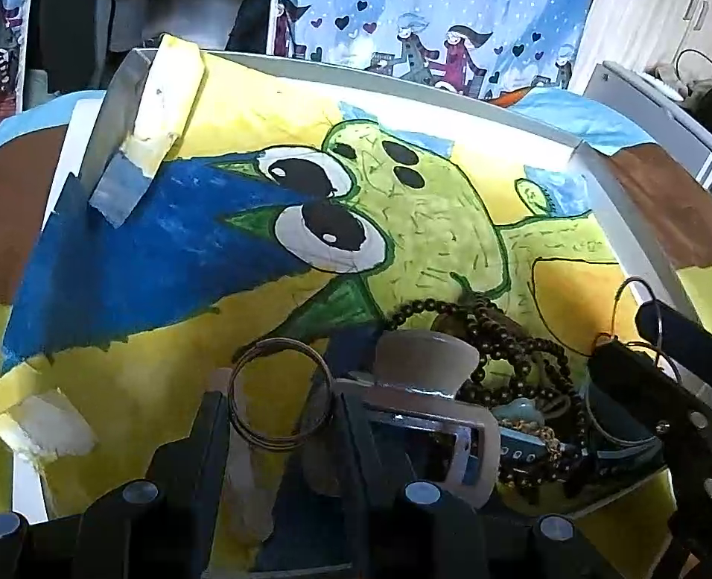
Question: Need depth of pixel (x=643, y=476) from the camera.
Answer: 15.5 centimetres.

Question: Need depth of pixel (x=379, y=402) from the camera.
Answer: 13.8 centimetres.

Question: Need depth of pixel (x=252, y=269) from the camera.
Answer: 18.6 centimetres.

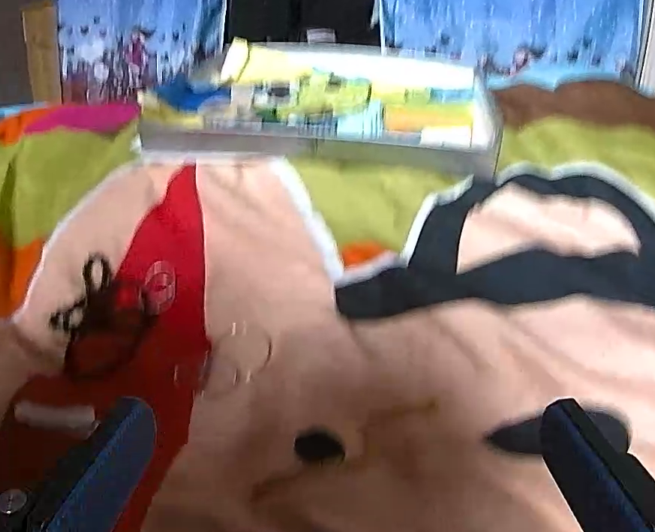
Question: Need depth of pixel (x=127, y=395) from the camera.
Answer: 28.4 centimetres.

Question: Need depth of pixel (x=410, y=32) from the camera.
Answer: 99.4 centimetres.

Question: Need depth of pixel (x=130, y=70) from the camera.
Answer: 120.7 centimetres.

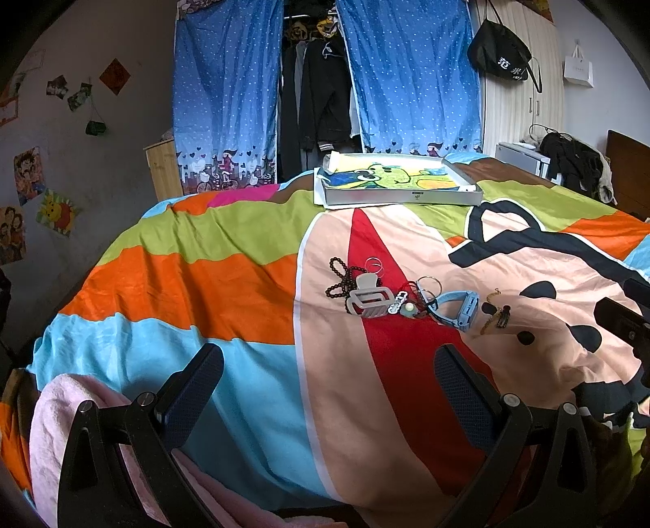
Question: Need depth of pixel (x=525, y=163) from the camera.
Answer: 79.6 centimetres.

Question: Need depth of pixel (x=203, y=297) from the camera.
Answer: 35.0 centimetres.

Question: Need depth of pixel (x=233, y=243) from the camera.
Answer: 46.8 centimetres.

